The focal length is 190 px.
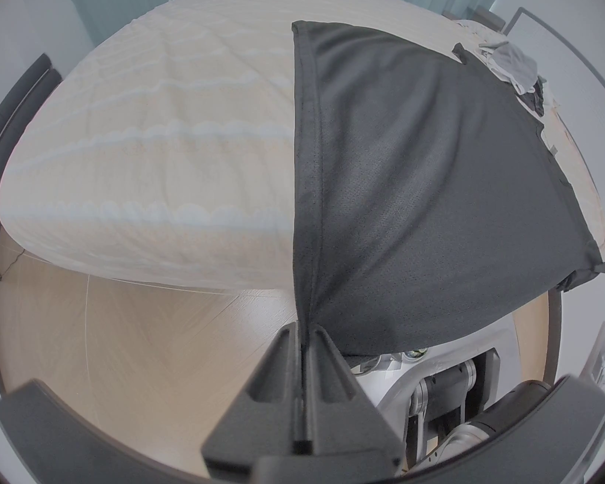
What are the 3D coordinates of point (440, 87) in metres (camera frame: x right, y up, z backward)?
(0.176, 0.191, -0.164)

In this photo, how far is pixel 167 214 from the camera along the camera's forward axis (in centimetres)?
12.6

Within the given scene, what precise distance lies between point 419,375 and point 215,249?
37.1 cm

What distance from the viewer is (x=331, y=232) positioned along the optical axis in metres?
0.138

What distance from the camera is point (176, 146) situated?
0.131m

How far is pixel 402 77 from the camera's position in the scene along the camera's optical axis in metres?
0.165

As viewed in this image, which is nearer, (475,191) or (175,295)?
(475,191)

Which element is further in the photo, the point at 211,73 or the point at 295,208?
the point at 211,73

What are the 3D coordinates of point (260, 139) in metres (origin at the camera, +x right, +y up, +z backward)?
(-0.034, 0.082, -0.139)

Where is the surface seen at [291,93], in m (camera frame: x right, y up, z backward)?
(-0.011, 0.143, -0.155)

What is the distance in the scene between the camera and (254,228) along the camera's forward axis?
133 mm

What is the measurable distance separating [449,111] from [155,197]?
30.9 centimetres

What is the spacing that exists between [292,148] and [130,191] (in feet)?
0.456

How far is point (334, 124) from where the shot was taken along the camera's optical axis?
0.143 metres

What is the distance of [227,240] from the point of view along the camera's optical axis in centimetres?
13.6

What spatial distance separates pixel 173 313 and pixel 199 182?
60.5 cm

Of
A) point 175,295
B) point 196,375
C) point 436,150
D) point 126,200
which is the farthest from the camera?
point 175,295

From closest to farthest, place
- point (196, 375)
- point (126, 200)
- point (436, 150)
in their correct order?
point (126, 200)
point (436, 150)
point (196, 375)

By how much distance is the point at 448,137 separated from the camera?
0.152 meters

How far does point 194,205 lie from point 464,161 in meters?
0.260

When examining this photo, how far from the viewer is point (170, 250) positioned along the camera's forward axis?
140 millimetres

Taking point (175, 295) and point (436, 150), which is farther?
point (175, 295)

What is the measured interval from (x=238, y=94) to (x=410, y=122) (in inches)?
6.71
